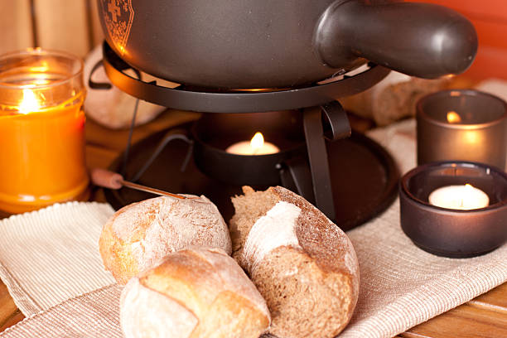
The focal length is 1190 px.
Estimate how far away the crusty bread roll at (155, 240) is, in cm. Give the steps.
Endpoints: (100, 252), (222, 216)
Physical span ~ 7.4 cm
Apparent span = sqrt((222 - 100)**2 + (252 - 216)**2) = 127 px
Depth = focal length * physical span / apparent span = 1190 * 7.4 / 127 = 69.3 cm
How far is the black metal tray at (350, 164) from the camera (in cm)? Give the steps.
Endpoints: (113, 162), (397, 184)
Physical span ~ 19.8 cm
Apparent span = sqrt((397 - 113)**2 + (184 - 162)**2) = 285 px
Depth = focal length * physical span / apparent span = 1190 * 19.8 / 285 = 82.7 cm
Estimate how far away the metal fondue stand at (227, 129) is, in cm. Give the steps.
Endpoints: (116, 163), (398, 189)
Physical span ~ 17.2 cm
Apparent span = sqrt((398 - 116)**2 + (189 - 163)**2) = 283 px
Depth = focal length * physical span / apparent span = 1190 * 17.2 / 283 = 72.3 cm
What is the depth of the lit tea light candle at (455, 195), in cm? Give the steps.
Endpoints: (428, 199), (488, 195)
Physical span ~ 3.7 cm
Apparent span = sqrt((488 - 428)**2 + (199 - 195)**2) = 60 px
Depth = focal length * physical span / apparent span = 1190 * 3.7 / 60 = 73.4 cm
